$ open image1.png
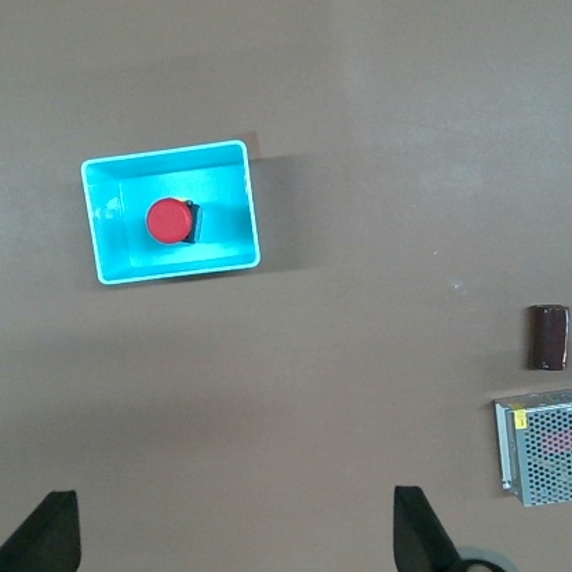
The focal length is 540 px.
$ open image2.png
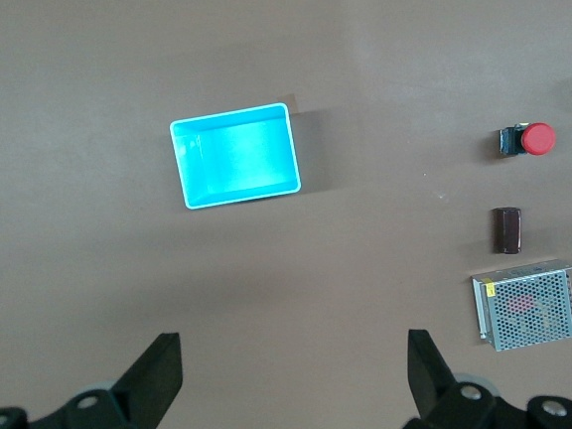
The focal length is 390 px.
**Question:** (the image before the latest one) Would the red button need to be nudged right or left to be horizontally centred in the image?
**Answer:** Right.

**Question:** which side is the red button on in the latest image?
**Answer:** Right.

